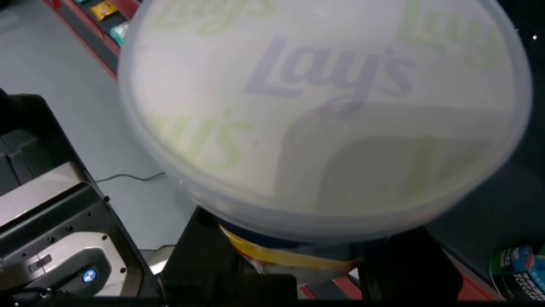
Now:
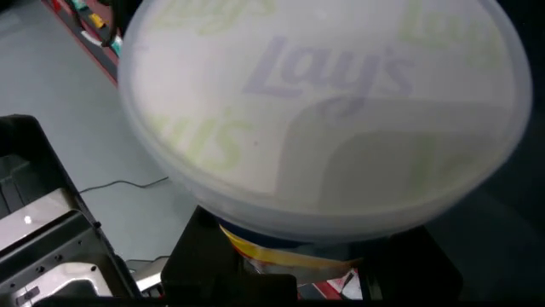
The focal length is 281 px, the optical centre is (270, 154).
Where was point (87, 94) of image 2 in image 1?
[87, 89]
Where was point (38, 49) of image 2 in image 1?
[38, 45]
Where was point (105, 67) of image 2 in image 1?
[105, 63]
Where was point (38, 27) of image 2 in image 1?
[38, 25]
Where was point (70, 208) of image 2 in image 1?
[79, 180]
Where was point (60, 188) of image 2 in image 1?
[68, 162]
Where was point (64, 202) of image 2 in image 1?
[73, 175]
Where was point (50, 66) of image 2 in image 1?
[50, 62]
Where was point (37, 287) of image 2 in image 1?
[49, 255]
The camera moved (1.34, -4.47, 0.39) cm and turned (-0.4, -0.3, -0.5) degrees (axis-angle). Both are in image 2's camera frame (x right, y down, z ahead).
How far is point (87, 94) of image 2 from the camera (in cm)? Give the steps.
Match in image 1: (87, 89)
Lens distortion: small
Corrected for the turn = (87, 89) rotated by (0.4, 0.3, 0.5) degrees = (89, 86)
Parallax in y = 86 - 94 = -8 px, too small to triangulate
Estimated depth ~ 156.6 cm
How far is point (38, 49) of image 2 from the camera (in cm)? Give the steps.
Match in image 1: (38, 45)
Lens distortion: small
Corrected for the turn = (38, 45) rotated by (0.4, 0.3, 0.5) degrees = (41, 41)
Parallax in y = 41 - 49 = -8 px, too small to triangulate
Estimated depth ~ 172.9 cm
